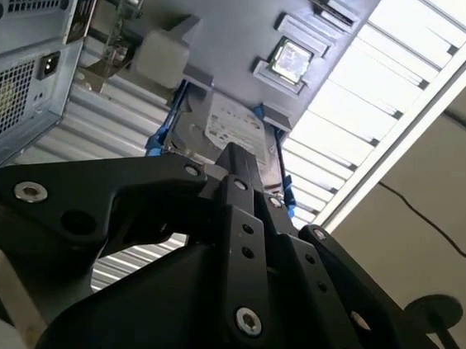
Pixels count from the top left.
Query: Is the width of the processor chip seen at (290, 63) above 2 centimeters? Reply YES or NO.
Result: YES.
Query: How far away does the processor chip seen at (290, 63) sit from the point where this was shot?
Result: ~12.8 inches.
